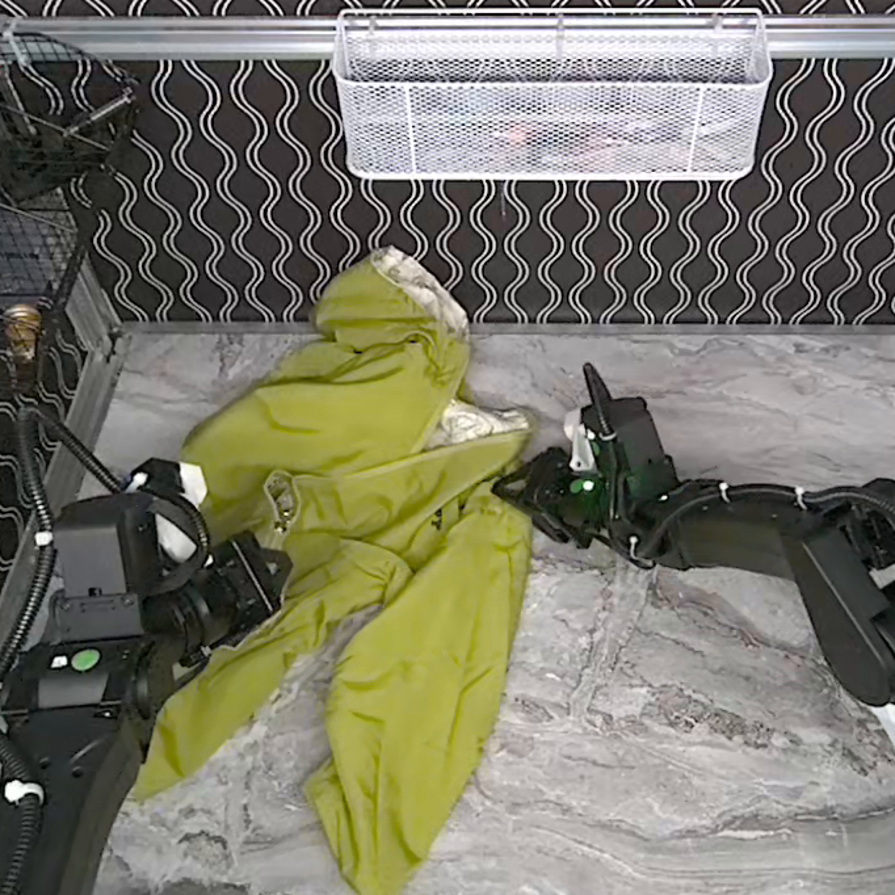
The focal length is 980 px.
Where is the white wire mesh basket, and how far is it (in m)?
(672, 108), 0.960 m
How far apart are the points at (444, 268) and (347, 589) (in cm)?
44.2
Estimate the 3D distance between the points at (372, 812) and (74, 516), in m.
0.361
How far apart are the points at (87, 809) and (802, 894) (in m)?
0.589
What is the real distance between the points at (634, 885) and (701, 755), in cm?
13.0
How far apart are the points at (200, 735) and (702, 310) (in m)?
0.768
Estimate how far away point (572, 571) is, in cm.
101.1
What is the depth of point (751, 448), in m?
1.111
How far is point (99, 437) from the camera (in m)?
1.125
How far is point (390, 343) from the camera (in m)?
1.115
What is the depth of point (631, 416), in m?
0.873
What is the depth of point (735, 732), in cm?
90.6
